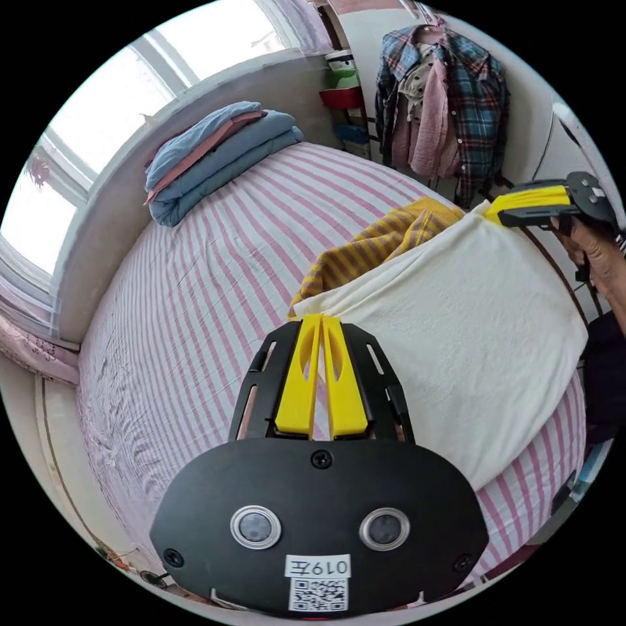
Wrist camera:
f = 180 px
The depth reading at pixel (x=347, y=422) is 6.2 cm.
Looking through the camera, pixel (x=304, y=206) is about 28.8 cm away.
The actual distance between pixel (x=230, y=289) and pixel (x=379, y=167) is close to 35.8 cm.
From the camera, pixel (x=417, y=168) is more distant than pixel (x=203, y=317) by 16.9 cm.
